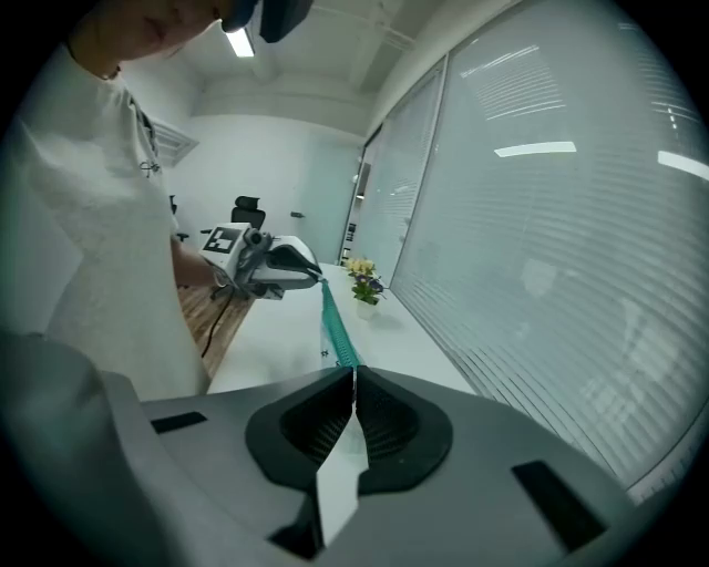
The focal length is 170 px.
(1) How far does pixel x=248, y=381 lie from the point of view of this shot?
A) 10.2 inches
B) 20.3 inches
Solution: A) 10.2 inches
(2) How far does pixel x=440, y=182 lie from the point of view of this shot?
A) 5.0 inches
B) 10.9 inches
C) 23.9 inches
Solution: C) 23.9 inches
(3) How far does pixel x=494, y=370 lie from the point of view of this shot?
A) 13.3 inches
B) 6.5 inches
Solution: A) 13.3 inches
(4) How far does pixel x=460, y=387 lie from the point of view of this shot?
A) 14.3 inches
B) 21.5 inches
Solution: A) 14.3 inches
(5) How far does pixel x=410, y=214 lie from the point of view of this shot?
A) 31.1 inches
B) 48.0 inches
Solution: A) 31.1 inches
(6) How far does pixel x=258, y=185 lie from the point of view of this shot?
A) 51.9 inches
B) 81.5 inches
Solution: B) 81.5 inches
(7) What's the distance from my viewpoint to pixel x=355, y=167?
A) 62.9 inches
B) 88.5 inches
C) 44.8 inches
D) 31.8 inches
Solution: B) 88.5 inches
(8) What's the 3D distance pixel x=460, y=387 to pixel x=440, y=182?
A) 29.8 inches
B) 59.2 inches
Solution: A) 29.8 inches
